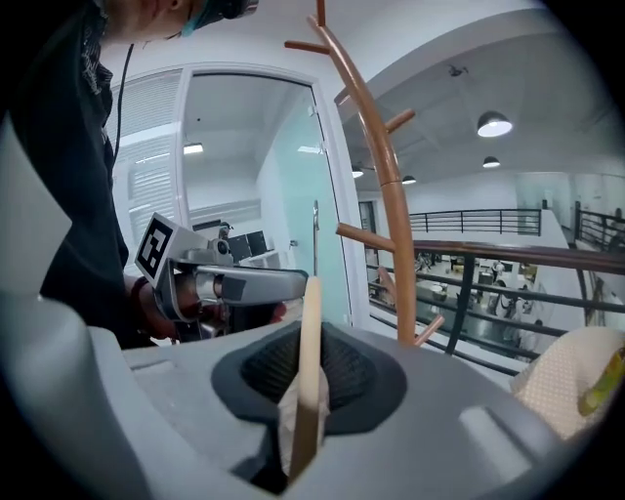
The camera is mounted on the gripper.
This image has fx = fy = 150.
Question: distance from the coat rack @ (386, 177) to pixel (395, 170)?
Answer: about 17 mm

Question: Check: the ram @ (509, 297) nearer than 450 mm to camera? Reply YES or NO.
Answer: not found

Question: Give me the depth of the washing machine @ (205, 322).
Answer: no washing machine in this image

